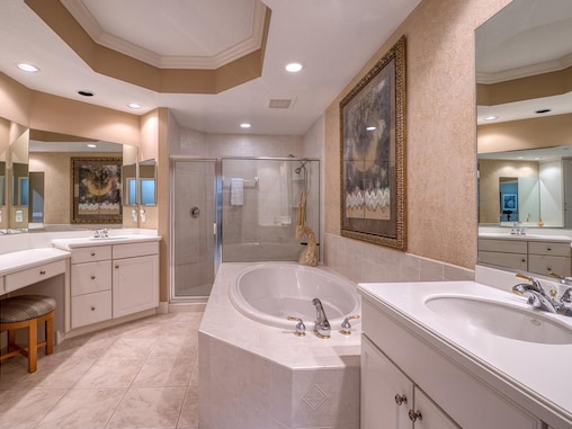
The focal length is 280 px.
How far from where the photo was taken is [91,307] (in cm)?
241

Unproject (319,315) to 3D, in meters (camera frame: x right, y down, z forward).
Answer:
(0.17, 0.55, 1.56)

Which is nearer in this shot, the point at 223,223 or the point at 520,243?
the point at 520,243

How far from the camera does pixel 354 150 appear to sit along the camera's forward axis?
2.34 meters

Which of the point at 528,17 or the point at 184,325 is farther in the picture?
the point at 184,325

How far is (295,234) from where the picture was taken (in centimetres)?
329

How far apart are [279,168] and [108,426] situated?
2749mm

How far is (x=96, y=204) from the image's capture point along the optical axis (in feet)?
9.33

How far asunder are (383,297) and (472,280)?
0.51 m

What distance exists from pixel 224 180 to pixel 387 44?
216cm

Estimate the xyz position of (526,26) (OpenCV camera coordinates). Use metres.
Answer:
(0.84, -0.67, 1.06)

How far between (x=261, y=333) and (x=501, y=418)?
3.43 feet

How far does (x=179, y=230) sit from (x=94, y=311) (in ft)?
3.91

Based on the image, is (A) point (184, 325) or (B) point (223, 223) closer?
(A) point (184, 325)

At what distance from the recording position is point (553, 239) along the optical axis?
1.03 m

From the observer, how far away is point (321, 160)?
125 inches

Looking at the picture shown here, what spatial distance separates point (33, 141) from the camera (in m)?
2.43

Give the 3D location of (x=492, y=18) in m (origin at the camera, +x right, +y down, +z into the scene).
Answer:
(0.79, -0.77, 1.16)

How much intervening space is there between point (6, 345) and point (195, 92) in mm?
2653

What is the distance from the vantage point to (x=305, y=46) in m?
1.89

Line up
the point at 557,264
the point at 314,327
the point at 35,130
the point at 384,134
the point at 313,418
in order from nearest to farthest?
the point at 557,264 < the point at 313,418 < the point at 314,327 < the point at 384,134 < the point at 35,130

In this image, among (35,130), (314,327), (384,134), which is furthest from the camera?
(35,130)

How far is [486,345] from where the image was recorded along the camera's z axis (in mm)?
692
